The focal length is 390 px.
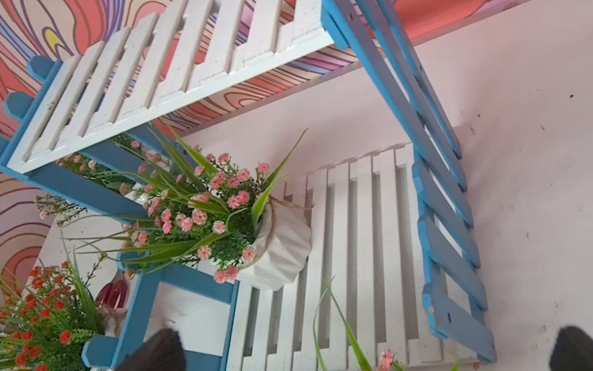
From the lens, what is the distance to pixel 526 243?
34.1cm

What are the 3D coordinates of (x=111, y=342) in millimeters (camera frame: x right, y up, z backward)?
(-150, -120, -387)

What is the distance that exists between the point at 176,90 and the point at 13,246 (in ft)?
2.674

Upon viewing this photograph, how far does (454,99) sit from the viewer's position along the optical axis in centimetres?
44.9

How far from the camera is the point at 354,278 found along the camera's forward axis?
0.431 metres

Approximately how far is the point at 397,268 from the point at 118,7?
52.6 cm

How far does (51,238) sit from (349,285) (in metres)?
0.687

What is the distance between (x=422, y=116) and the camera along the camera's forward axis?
0.296 meters

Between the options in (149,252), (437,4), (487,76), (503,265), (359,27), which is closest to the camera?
(359,27)

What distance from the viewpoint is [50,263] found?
839 millimetres

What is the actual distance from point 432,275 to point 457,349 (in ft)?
0.482

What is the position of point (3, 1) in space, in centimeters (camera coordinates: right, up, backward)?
(-41.6, 25.5, -62.8)

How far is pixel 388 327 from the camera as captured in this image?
1.252 feet

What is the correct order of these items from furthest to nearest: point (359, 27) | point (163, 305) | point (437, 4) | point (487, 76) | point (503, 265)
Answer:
1. point (163, 305)
2. point (437, 4)
3. point (487, 76)
4. point (503, 265)
5. point (359, 27)

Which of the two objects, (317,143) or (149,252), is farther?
(317,143)

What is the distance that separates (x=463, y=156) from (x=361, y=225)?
0.137m

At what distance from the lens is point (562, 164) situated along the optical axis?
34.5 centimetres

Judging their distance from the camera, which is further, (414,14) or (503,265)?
(414,14)

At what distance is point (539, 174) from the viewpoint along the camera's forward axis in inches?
13.99

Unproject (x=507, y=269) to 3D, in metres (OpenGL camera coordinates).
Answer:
(0.197, -0.074, -0.345)

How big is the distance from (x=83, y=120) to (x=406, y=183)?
1.000 ft

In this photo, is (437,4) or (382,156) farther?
(437,4)

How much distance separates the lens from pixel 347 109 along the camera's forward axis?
1.824 feet
